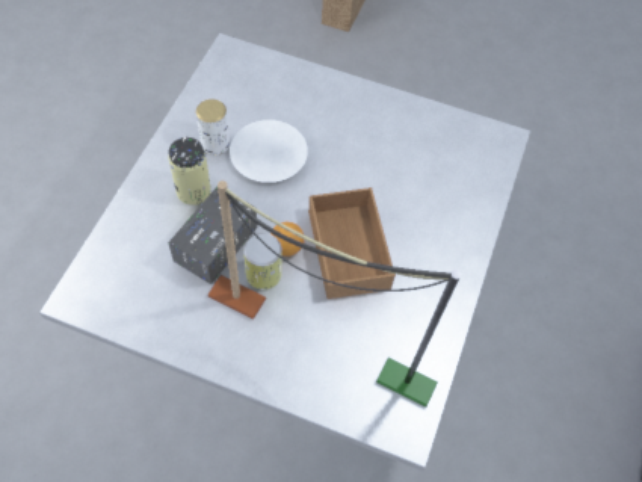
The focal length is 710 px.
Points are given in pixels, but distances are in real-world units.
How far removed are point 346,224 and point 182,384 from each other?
2.478 feet

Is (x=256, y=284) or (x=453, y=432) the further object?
(x=453, y=432)

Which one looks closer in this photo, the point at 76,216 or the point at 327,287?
the point at 327,287

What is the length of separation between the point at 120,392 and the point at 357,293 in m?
0.860

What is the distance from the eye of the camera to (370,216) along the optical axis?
1546 mm

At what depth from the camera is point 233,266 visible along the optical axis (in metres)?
1.309

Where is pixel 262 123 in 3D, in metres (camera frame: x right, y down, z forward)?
(-0.137, -0.274, 1.656)

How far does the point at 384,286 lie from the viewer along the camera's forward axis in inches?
56.98

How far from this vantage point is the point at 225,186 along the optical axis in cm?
109.5

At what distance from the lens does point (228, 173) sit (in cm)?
160.0

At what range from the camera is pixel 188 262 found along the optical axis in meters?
1.430

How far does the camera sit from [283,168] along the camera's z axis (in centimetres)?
160.6

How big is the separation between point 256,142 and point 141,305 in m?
0.470

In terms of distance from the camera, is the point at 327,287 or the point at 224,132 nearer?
the point at 327,287

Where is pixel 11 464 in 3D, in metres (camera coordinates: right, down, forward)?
(-0.816, 0.589, 1.833)

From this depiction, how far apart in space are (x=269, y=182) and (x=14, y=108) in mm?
1325

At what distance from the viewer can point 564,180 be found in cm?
238.7
